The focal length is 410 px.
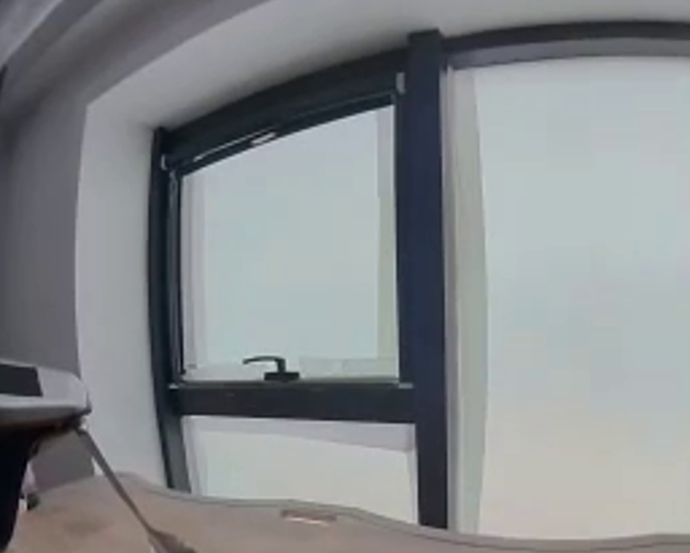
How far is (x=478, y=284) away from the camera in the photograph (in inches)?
37.21

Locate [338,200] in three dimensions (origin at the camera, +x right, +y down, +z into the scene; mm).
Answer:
(-20, -206, 1160)

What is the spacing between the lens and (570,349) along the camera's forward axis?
2.685ft

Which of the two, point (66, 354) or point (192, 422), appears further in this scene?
point (192, 422)

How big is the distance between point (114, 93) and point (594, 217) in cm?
135.6

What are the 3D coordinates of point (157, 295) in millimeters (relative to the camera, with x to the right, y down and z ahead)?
(-619, 40, 1353)

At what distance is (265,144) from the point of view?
1273 millimetres

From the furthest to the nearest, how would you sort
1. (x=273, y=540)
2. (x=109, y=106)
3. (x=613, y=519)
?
(x=109, y=106), (x=613, y=519), (x=273, y=540)

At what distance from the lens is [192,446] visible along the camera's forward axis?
1314mm

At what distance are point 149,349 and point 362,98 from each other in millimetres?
991

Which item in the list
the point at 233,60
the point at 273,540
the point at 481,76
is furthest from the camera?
the point at 233,60

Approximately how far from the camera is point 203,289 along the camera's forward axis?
1.380m

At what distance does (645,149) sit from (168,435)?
62.47 inches

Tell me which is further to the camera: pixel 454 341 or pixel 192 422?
pixel 192 422

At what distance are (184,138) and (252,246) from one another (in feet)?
1.614

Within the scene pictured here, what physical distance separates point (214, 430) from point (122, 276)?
0.569 meters

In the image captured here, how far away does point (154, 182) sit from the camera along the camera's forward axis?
1426mm

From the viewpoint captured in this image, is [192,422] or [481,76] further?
[192,422]

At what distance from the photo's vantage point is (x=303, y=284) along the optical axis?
1183 mm

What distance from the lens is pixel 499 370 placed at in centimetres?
88.8

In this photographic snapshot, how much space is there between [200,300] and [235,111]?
1.992 feet

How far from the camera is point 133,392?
1231mm

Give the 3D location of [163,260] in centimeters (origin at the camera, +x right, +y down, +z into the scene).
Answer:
(-60.6, -7.3, 138.6)
